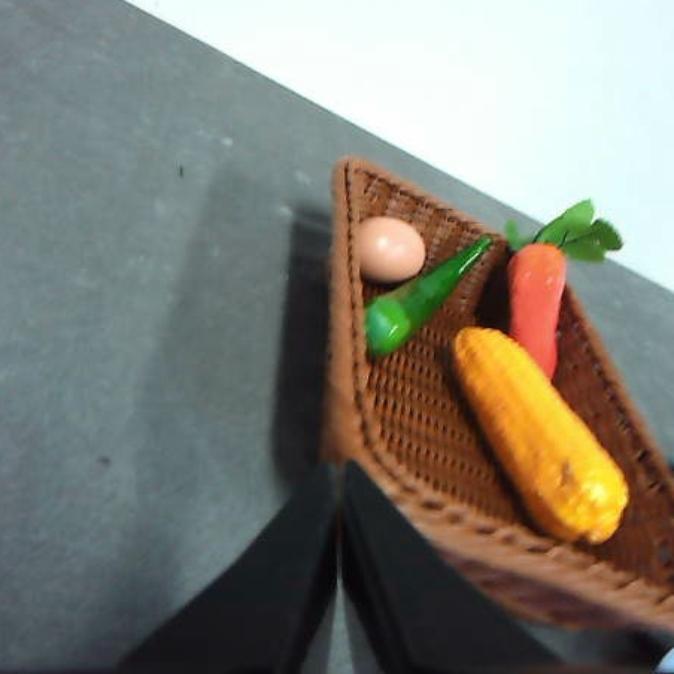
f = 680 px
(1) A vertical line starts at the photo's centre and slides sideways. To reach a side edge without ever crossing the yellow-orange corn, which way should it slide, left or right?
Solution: Left
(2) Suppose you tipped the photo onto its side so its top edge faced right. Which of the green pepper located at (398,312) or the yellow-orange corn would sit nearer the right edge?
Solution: The green pepper
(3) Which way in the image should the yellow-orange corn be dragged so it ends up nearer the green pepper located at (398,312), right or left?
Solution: Left
